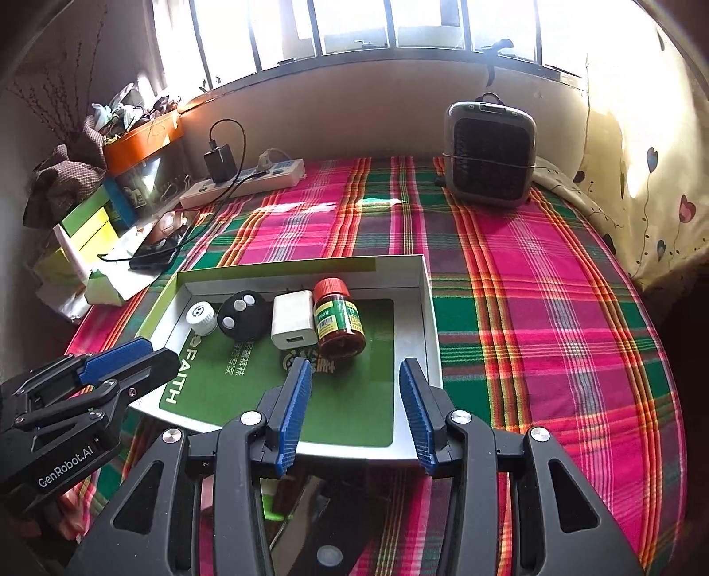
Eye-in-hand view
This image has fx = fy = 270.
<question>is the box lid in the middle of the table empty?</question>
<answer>no, it has things in it</answer>
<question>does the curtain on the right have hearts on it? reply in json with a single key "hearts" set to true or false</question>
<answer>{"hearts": true}</answer>
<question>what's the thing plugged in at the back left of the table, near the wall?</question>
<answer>a white power strip</answer>
<question>Please report the distance between the lens and the black round remote at (243,315).</question>
<answer>I'd estimate 20.6 centimeters.</answer>
